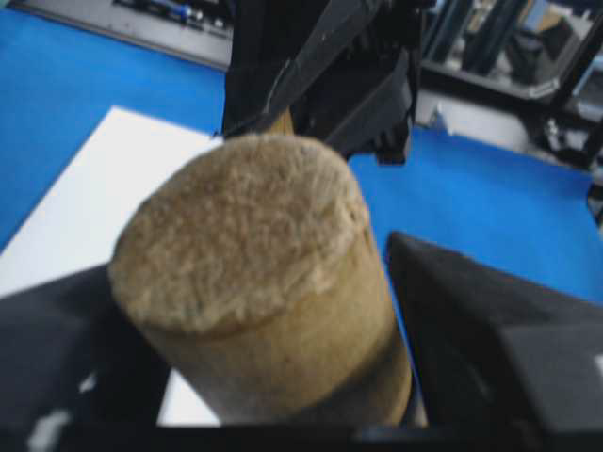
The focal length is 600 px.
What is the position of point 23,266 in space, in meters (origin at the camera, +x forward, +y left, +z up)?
(0.403, 0.181, -0.029)

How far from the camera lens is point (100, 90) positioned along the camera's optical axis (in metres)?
0.58

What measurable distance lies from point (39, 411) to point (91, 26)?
2.127 ft

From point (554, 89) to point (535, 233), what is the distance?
0.31m

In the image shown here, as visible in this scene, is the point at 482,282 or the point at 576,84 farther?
the point at 576,84

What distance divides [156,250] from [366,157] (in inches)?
21.04

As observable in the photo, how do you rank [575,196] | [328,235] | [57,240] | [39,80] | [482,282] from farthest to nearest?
[575,196]
[39,80]
[57,240]
[482,282]
[328,235]

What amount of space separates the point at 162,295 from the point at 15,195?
41.2 cm

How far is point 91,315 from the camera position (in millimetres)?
97

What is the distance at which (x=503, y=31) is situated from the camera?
5.916 ft

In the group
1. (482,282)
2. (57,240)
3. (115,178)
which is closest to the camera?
(482,282)

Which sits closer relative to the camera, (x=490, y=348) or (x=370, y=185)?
(x=490, y=348)

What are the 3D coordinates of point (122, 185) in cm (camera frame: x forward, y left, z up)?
(48.6, 13.8, 3.0)

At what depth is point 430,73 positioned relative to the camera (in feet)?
2.61

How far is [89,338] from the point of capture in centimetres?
9.2

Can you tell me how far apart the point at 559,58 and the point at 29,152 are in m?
2.81

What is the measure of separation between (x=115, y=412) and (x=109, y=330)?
27 millimetres

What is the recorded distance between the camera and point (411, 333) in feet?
0.49

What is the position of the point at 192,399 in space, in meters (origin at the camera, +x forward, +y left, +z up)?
(0.362, 0.060, -0.107)

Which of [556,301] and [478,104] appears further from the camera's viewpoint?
[478,104]

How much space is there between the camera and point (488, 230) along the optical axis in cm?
57.9

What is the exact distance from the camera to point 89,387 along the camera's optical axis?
0.09m

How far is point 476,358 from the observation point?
0.11 meters
